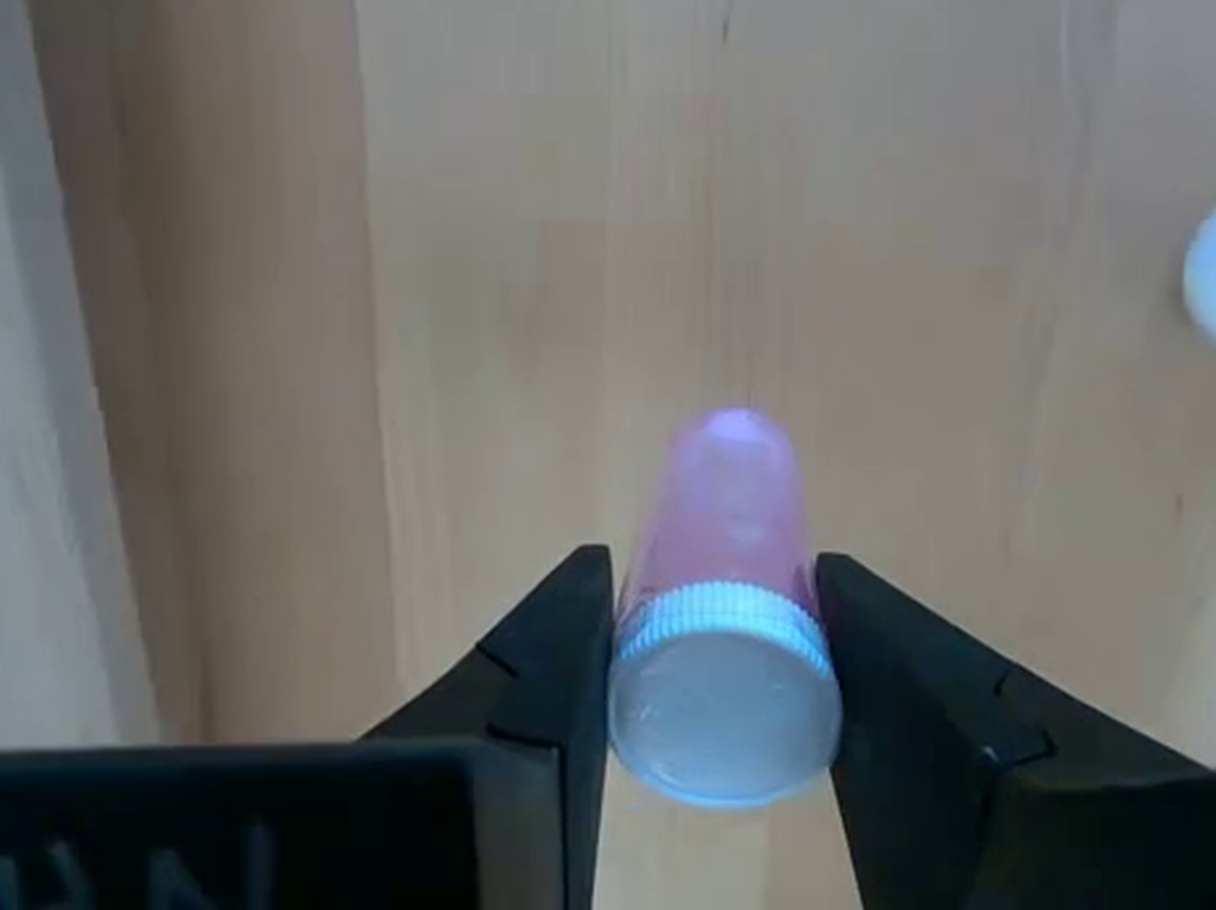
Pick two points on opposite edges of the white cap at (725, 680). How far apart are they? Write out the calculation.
Physical size ~ 2.3 cm
Opposite edges: (725, 584), (725, 806)
Size in pixels = 806 - 584 = 222 px
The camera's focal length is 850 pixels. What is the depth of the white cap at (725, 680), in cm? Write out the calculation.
Depth = focal length * physical size / size in pixels = 850 * 2.3 / 222 = 8.8 cm
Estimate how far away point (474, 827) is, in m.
0.04
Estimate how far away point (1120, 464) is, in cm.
18.4
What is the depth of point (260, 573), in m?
0.20
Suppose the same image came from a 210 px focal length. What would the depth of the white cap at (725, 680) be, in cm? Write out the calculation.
Depth = focal length * physical size / size in pixels = 210 * 2.3 / 222 = 2.2 cm
